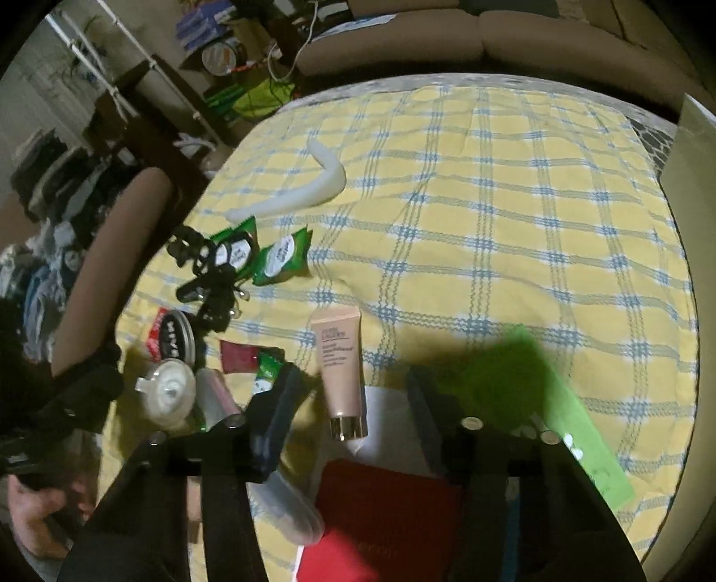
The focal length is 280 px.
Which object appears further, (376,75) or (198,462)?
(376,75)

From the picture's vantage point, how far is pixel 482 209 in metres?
0.16

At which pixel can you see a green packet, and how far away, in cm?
(528,394), 10.2 cm

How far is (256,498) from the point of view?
0.422ft

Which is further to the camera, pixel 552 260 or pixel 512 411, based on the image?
pixel 552 260

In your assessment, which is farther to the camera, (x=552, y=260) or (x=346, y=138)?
(x=346, y=138)

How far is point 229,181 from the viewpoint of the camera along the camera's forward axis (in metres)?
0.30

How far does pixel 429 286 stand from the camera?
0.14 m

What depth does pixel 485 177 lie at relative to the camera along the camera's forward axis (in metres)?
0.17

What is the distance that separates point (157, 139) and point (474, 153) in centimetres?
84.0

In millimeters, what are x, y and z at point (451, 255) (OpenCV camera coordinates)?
(57, -24, 149)

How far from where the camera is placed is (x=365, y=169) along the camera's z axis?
21.0 centimetres

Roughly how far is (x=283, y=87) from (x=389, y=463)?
1.26 metres

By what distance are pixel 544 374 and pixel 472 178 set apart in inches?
5.45

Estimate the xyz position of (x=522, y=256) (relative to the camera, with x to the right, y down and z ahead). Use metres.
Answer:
(0.098, -0.023, 0.135)

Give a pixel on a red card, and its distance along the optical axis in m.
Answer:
(385,528), 0.102 m

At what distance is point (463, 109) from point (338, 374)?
0.840 ft

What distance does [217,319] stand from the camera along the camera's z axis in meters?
0.19

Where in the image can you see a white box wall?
(684, 147)

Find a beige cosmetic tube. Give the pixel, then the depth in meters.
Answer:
[340, 363], 0.145 meters

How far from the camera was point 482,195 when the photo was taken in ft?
0.53
